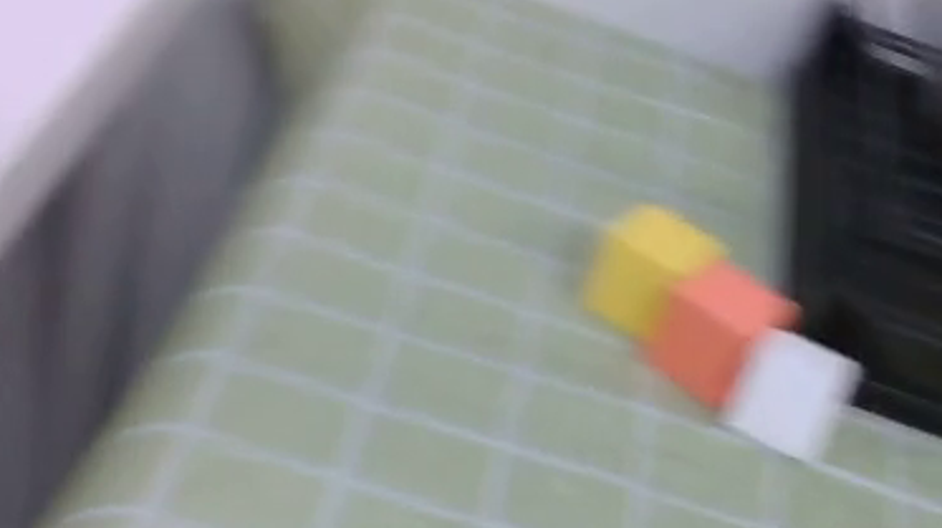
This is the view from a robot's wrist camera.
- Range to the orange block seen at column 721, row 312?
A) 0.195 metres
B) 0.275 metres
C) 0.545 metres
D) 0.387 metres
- C) 0.545 metres
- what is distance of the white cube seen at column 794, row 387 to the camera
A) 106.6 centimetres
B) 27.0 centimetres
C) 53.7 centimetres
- C) 53.7 centimetres
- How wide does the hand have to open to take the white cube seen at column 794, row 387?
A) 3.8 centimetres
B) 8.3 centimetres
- A) 3.8 centimetres
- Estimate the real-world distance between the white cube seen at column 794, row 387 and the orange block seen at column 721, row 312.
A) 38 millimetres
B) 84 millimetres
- A) 38 millimetres
